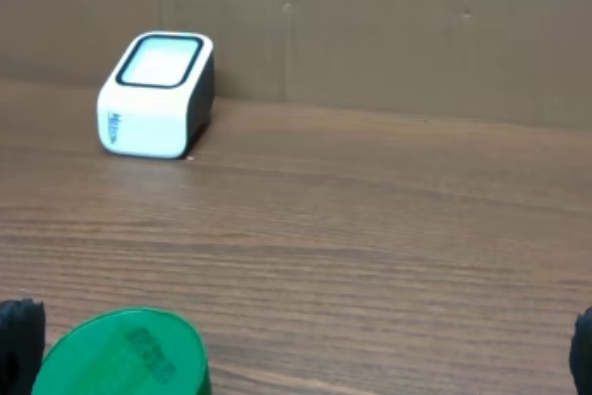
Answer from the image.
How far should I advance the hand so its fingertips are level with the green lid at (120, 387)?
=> 74 millimetres
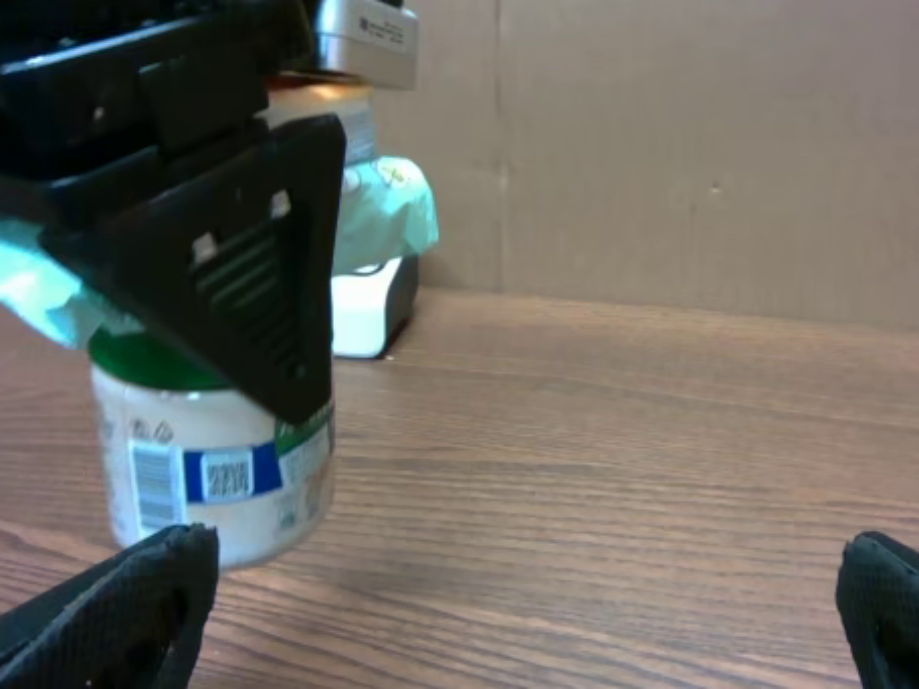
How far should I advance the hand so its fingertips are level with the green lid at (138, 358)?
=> 66 millimetres
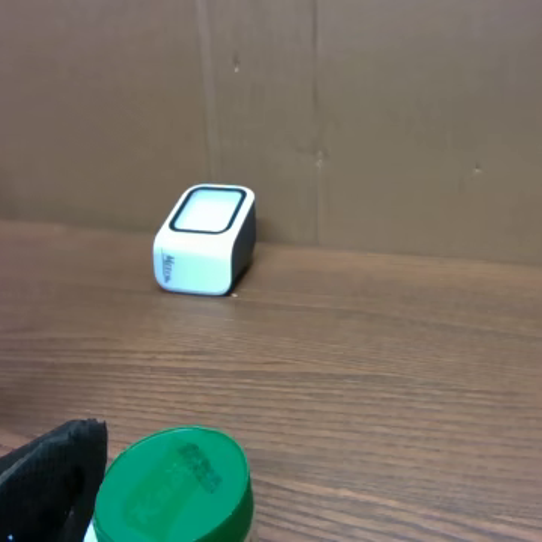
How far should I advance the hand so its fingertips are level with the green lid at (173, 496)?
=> 74 millimetres
